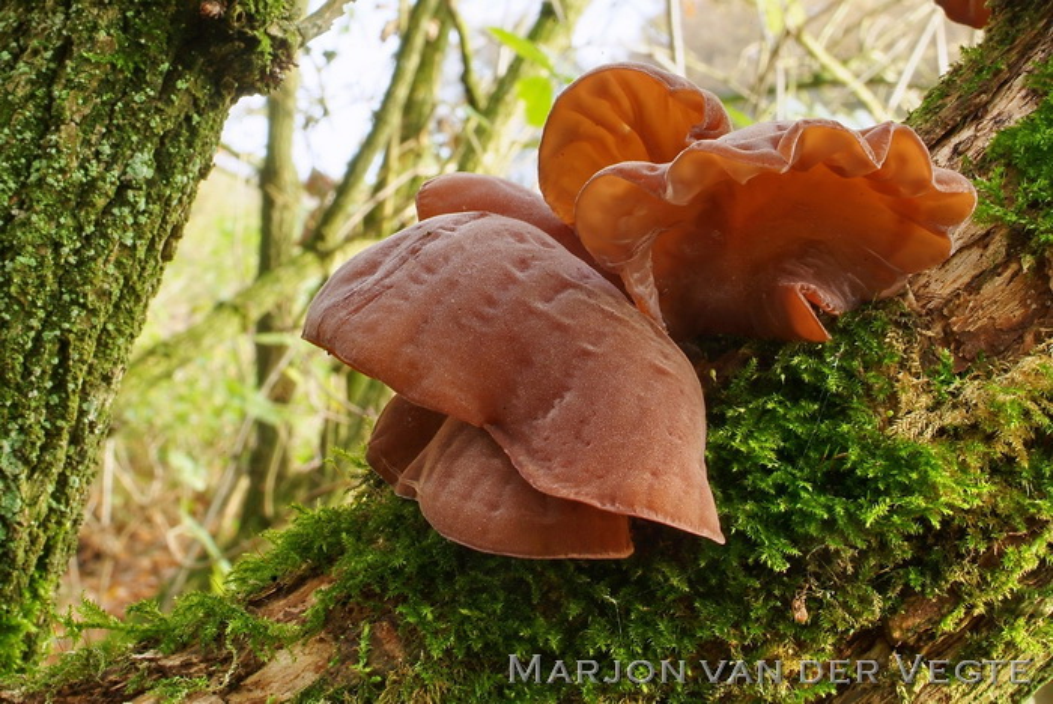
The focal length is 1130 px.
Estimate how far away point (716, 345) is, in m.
0.197
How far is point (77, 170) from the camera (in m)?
0.182
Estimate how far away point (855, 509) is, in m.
0.168
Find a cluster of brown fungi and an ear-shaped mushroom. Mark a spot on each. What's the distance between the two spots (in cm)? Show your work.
Cluster of brown fungi: at (616, 303), depth ~ 17.2 cm
Ear-shaped mushroom: at (772, 226), depth ~ 18.4 cm
Gap across the image ~ 2.9 cm
Depth gap = 18.4 - 17.2 = 1.2 cm
Straight-line distance = sqrt(gap across the image**2 + depth gap**2) = sqrt(2.9**2 + 1.2**2) = 3.1 cm
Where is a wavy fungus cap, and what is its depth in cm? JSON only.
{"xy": [518, 387], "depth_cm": 16.3}
